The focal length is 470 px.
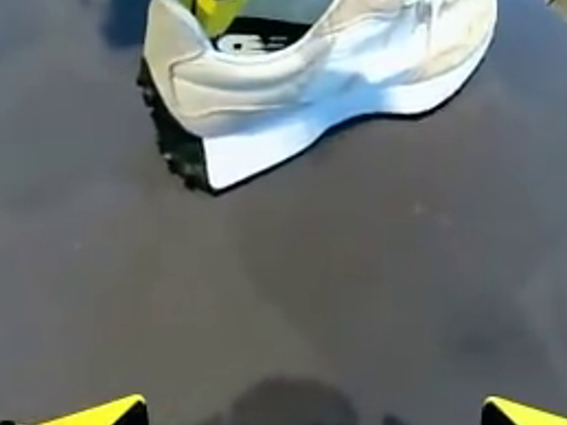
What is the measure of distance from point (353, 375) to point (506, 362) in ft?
0.291

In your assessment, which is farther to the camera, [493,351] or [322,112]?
[322,112]

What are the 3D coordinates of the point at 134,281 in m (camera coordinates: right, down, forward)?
(-0.090, 0.041, 0.267)

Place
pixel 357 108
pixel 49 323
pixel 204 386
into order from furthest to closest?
1. pixel 357 108
2. pixel 49 323
3. pixel 204 386

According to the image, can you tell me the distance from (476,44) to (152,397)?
31.3 cm

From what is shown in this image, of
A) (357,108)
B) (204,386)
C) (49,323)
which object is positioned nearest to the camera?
(204,386)

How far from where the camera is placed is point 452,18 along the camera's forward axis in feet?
0.933

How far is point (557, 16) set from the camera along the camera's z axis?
0.396m

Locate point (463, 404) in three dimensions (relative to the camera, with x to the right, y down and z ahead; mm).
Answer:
(95, 103, 220)

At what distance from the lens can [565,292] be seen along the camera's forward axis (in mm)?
248

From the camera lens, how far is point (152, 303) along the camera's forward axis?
259 millimetres

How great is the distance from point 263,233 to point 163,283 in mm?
68

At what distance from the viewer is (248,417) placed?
0.224 metres

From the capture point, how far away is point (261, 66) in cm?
23.5

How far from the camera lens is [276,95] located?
0.251 metres

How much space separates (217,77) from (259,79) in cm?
2.2

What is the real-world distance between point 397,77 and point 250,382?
0.675 ft

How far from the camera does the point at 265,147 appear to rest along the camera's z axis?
0.939ft

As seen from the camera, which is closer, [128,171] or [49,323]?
[49,323]

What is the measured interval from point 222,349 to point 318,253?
0.079 m

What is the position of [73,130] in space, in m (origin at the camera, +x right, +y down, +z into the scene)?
(-0.165, -0.065, 0.332)

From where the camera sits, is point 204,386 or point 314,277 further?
point 314,277

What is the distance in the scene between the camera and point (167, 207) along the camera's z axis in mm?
292
